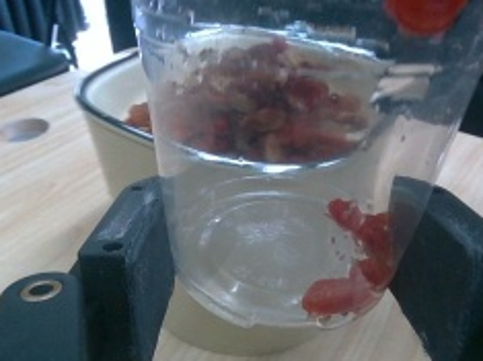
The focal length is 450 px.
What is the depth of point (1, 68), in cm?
99.3
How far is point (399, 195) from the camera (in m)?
0.08
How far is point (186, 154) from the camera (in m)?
0.08
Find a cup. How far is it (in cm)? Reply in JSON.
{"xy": [315, 48], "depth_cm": 6.2}
